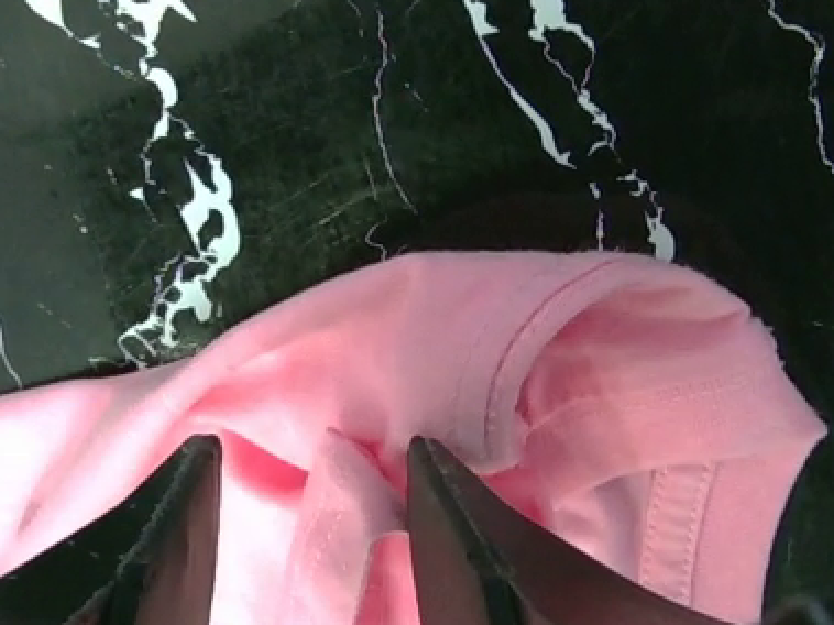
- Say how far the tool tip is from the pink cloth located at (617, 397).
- 5.7 cm
